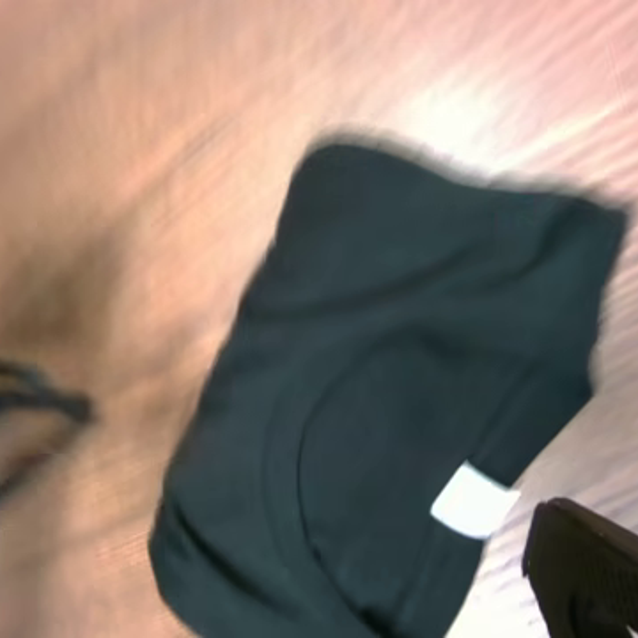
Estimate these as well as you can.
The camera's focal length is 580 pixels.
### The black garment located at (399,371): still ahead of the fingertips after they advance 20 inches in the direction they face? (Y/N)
N

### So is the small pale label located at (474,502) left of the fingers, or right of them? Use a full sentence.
To line up with the small pale label located at (474,502), the gripper must shift right.

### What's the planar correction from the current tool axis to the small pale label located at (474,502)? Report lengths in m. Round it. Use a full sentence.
To center the small pale label located at (474,502) on the tool axis, the gripper moves 0.11 meters right and 0.13 meters down.

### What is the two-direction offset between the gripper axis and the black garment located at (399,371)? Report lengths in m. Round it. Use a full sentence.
Aligning the claw with the black garment located at (399,371) in the gripper's own frame takes 0.07 meters right and 0.08 meters down.

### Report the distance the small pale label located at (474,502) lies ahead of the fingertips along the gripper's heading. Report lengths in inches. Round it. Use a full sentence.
Only counting the approach direction, the small pale label located at (474,502) is forward of the fingertip plane by 6 inches.

